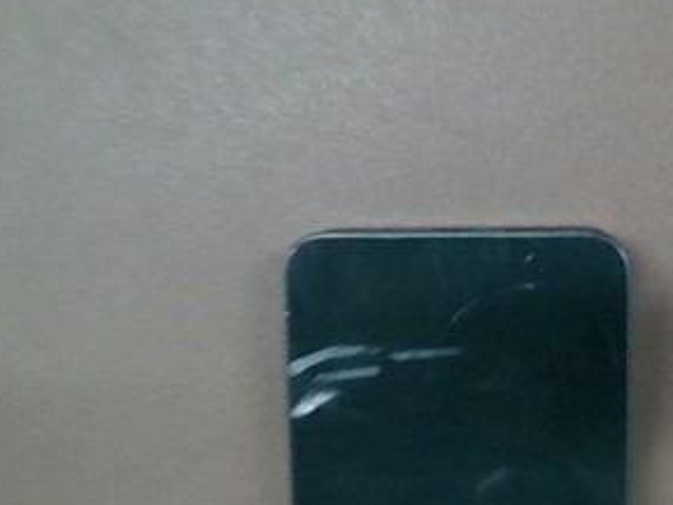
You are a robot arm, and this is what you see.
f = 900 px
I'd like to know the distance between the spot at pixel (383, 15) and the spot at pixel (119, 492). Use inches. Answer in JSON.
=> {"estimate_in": 5.1}
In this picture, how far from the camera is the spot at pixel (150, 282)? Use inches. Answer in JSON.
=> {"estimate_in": 8.7}
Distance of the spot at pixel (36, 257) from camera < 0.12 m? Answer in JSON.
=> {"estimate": false}
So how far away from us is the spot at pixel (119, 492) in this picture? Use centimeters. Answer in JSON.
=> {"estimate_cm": 22.5}
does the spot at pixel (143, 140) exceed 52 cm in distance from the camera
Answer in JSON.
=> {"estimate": false}
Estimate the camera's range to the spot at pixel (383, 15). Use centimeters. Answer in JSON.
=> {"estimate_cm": 20.4}
